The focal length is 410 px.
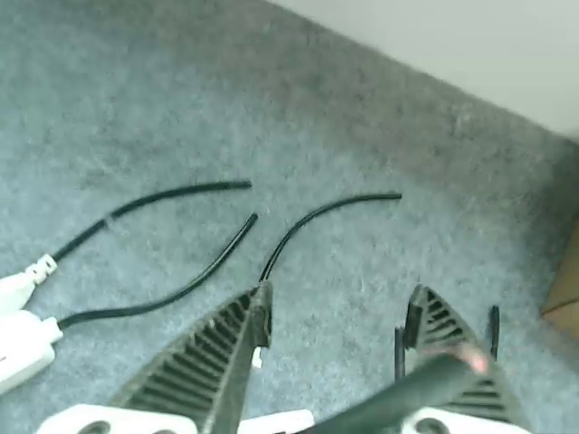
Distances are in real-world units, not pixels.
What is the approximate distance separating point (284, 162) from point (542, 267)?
181 millimetres

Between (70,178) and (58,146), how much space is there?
28mm

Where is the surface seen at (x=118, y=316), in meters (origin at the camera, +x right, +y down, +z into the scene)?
(-0.095, 0.052, 0.214)

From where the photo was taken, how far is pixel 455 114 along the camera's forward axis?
31.6 centimetres

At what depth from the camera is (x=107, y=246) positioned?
24.2 cm

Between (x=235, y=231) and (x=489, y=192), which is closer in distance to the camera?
(x=235, y=231)

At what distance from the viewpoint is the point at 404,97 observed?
319 millimetres

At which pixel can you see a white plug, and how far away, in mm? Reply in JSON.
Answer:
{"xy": [35, 269], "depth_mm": 221}

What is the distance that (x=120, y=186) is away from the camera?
261 millimetres

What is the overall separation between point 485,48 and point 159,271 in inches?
10.63

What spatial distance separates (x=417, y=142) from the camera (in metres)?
0.30

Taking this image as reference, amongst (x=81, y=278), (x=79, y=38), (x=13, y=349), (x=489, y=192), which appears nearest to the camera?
(x=13, y=349)

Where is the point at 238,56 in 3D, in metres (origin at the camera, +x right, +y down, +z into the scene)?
(-0.049, -0.127, 0.323)

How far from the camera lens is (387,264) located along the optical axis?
25.4 centimetres

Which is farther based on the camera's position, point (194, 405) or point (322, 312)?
point (322, 312)

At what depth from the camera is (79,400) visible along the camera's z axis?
0.20 meters

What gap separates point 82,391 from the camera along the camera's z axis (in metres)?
0.20

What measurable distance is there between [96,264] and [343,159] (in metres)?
0.17
